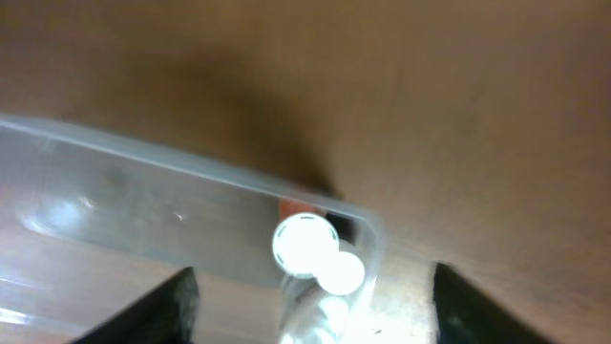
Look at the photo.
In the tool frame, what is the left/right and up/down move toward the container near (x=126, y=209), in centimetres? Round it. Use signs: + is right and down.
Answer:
[-17, 8]
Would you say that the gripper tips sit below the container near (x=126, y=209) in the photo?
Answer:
yes
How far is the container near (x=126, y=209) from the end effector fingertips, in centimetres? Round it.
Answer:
25
